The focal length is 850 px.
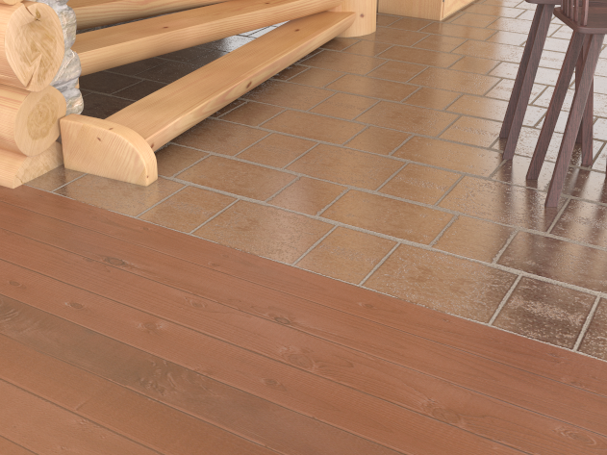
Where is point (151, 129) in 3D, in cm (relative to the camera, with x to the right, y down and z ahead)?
(-77, -50, 428)

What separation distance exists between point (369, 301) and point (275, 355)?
50 centimetres

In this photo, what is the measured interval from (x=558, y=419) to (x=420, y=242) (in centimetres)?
115

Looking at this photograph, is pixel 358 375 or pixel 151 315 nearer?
pixel 358 375

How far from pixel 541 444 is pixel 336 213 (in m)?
1.59

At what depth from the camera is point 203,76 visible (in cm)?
506

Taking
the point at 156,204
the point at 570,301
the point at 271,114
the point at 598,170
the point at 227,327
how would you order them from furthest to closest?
the point at 271,114
the point at 598,170
the point at 156,204
the point at 570,301
the point at 227,327

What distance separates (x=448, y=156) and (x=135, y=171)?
165cm

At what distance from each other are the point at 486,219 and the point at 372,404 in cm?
143

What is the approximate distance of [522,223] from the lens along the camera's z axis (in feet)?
12.7

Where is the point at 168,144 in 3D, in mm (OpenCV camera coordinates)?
(-736, -452, 4615)

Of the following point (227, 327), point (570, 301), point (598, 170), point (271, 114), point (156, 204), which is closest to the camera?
point (227, 327)

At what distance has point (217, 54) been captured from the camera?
6.16 meters

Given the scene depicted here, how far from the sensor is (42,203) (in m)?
3.95

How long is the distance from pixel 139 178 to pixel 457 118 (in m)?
1.98

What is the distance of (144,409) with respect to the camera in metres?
2.70

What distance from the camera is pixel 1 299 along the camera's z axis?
3.22m

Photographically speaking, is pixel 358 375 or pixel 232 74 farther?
pixel 232 74

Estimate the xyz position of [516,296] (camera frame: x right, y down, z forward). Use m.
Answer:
(0.81, 0.26, 3.34)

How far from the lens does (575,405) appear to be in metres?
2.79

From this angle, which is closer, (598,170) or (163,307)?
(163,307)

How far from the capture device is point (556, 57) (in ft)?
20.4

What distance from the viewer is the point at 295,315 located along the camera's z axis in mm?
3184
